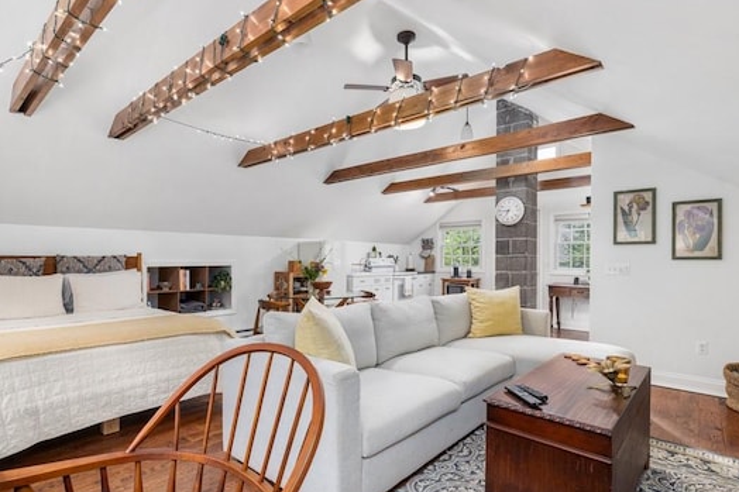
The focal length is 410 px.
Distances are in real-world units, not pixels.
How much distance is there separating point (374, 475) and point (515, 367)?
1.51 m

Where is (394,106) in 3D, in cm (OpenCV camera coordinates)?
(21, -119, 358)

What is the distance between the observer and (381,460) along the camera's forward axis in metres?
1.83

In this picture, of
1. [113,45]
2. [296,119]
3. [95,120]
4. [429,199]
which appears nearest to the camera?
[113,45]

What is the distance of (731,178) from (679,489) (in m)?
2.55

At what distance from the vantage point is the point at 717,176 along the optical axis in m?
3.40

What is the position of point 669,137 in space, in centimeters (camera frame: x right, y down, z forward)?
(225, -81, 309)

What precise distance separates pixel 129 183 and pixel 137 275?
3.10 feet

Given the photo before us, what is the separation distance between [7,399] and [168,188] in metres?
2.80

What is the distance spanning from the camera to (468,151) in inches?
190

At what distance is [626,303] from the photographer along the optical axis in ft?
12.6

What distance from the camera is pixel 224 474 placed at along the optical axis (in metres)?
1.01

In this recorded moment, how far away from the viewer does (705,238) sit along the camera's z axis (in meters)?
3.50

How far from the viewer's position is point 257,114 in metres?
4.24

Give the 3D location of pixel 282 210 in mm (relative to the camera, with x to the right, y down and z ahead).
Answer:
(-1234, -487, 5843)

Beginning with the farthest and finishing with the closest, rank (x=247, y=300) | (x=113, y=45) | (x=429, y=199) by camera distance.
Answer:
(x=429, y=199)
(x=247, y=300)
(x=113, y=45)

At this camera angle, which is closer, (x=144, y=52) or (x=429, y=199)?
(x=144, y=52)

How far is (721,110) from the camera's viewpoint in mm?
2257

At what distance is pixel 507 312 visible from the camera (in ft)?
11.4

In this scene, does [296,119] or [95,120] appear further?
[296,119]

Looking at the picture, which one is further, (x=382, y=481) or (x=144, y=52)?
(x=144, y=52)

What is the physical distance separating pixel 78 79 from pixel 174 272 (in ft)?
8.23

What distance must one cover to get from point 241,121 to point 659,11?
357cm
